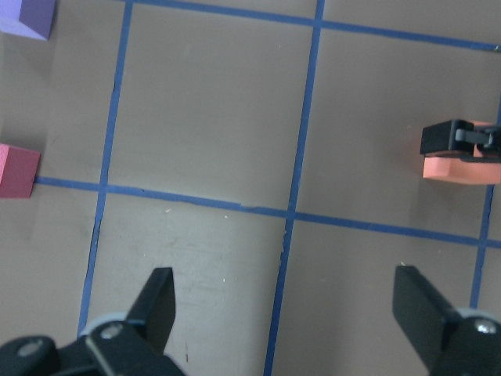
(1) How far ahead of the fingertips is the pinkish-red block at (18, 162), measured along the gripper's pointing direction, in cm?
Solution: 27.0
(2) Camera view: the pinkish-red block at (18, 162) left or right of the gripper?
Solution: left
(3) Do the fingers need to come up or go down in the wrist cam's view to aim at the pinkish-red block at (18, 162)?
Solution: up
